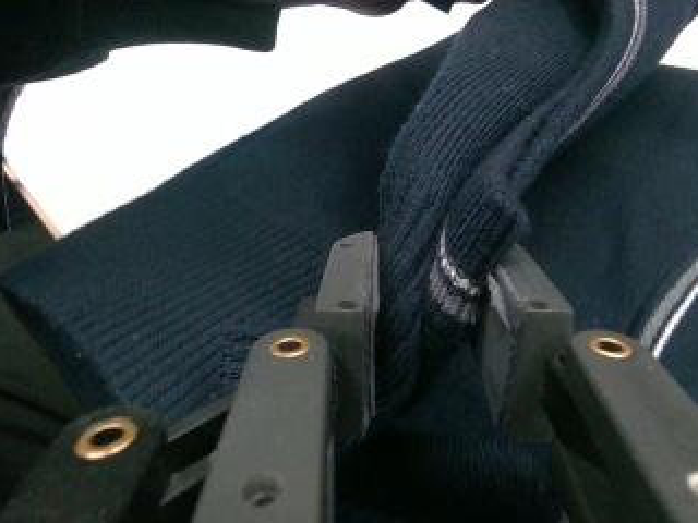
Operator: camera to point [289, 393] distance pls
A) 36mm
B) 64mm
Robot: B
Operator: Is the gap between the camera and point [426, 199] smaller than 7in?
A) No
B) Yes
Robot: B
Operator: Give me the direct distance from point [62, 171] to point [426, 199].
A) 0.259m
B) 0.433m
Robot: A
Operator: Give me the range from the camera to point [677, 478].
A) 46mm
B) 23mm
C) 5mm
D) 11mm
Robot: A
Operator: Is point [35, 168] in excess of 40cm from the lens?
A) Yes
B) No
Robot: B
